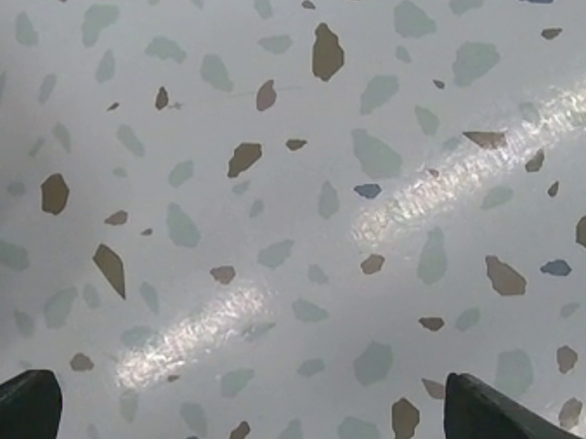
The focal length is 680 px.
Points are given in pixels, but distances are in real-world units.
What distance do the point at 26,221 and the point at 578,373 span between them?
255 mm

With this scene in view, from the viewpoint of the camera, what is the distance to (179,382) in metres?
0.299

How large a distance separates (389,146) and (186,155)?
91 mm

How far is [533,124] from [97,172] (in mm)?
194

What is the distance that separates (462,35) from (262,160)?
0.101 m

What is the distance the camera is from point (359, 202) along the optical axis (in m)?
0.296

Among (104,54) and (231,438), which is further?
(104,54)

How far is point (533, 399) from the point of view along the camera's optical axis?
0.277 meters

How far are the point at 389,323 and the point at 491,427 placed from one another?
175mm

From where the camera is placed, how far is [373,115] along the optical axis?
0.299 m

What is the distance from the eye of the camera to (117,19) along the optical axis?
0.320 meters

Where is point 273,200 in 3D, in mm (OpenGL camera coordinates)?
(-9, 8, -301)

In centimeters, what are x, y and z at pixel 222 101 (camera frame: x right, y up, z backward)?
(-3.2, 5.3, -30.9)

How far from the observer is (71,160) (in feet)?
1.039

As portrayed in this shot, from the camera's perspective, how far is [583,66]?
0.946ft

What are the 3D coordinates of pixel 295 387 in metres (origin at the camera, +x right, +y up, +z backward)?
(0.001, -0.074, -0.292)

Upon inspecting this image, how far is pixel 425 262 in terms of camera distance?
0.949ft

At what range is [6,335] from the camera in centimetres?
31.3

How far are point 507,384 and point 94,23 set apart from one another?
24.6cm

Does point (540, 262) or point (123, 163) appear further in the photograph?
point (123, 163)

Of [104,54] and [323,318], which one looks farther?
[104,54]
